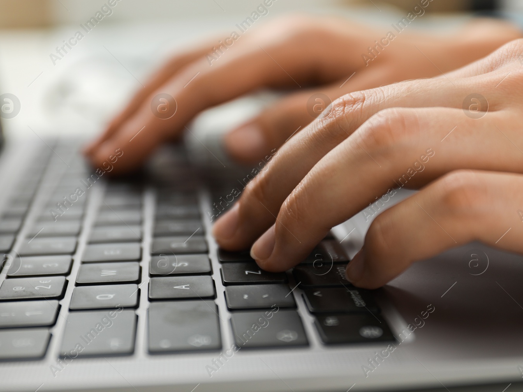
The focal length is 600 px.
Report the depth value at the black key at (352, 328). 12.9 centimeters
How far apart are pixel (366, 303) and the black key at (352, 328) in real space, point to point? 1.0 centimeters
Let me know the depth of pixel (366, 303). 13.7 centimeters
Estimate the camera's range to pixel (337, 279). 14.6 centimeters
Would pixel (508, 262) be more than 40 centimeters from the camera in this shot? no
Estimate how far from the lens pixel (517, 48) is. 16.2 centimeters
How much distance lies between pixel (517, 48) and pixel (508, 262), point to point? 5.8 centimeters
